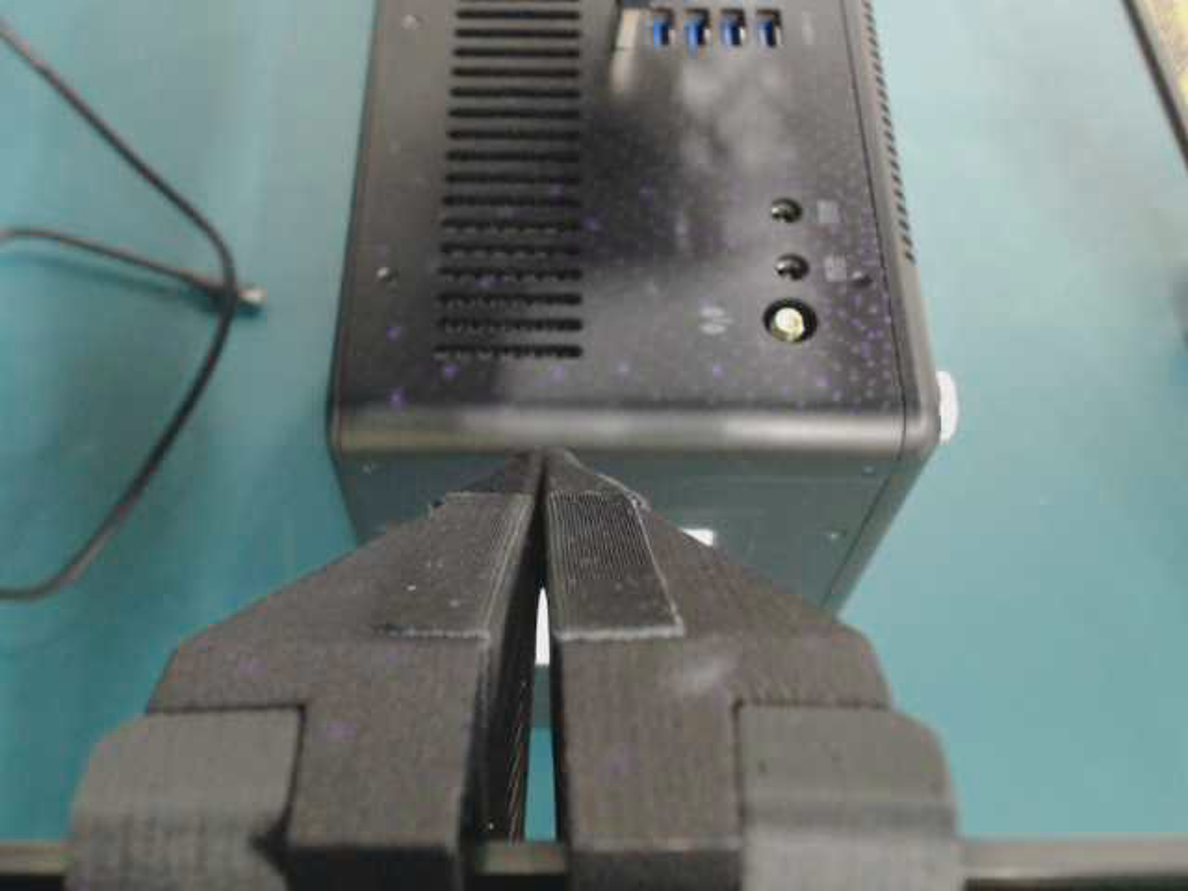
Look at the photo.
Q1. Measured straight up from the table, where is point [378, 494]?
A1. Its height is 16.9cm.

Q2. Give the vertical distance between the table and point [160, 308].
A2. It's 0.0cm up.

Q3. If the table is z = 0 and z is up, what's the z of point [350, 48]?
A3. Its height is 0.0cm.

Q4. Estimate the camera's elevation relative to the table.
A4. It's 38.4cm up.

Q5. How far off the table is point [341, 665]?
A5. It's 31.3cm up.

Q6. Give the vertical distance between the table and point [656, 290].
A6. It's 19.3cm up.

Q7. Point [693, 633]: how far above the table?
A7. Its height is 31.1cm.

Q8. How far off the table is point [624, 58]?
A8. Its height is 19.4cm.

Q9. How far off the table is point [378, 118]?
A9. Its height is 19.4cm.

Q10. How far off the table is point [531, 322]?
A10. Its height is 19.2cm.

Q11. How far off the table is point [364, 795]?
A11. It's 31.8cm up.

